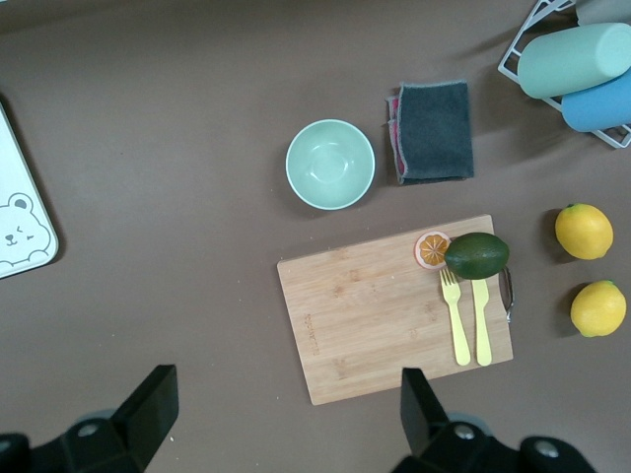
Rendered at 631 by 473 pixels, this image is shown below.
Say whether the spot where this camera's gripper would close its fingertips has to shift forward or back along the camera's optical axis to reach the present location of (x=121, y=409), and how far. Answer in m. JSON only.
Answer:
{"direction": "back", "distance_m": 0.047}

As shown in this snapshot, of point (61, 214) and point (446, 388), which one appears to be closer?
point (61, 214)

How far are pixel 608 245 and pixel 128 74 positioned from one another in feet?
2.391

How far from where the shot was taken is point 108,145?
556 mm

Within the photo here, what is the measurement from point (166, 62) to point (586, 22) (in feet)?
1.914

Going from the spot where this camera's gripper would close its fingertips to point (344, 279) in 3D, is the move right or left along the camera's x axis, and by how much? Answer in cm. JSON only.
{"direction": "right", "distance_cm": 5.1}

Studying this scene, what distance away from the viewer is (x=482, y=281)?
57.6 cm

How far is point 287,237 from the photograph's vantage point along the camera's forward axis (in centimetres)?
57.9

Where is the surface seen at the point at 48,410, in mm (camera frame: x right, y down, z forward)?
(-430, 276, 604)

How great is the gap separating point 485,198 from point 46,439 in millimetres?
791

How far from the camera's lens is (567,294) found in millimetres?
599

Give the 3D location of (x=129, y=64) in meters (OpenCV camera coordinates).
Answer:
(-0.270, -0.249, 0.542)

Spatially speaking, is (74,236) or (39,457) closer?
(39,457)

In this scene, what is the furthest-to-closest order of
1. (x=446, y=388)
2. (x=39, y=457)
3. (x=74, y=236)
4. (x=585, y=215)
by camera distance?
1. (x=446, y=388)
2. (x=74, y=236)
3. (x=585, y=215)
4. (x=39, y=457)

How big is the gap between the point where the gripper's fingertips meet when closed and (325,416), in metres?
0.509

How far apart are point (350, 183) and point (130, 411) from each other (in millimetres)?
459

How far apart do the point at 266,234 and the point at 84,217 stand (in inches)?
10.82

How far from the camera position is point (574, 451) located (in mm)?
96

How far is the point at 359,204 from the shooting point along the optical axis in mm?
575

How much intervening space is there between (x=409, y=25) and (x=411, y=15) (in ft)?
0.045

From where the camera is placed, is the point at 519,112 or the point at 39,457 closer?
the point at 39,457

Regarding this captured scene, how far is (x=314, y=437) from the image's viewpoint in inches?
24.47

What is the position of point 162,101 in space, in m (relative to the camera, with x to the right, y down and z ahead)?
(-0.226, -0.199, 0.550)

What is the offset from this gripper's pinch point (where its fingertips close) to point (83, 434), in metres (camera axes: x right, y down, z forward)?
(-0.053, -0.006, -0.061)

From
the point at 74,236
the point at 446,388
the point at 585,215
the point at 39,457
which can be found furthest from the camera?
the point at 446,388

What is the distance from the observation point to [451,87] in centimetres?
54.1

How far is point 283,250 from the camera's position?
0.582 metres
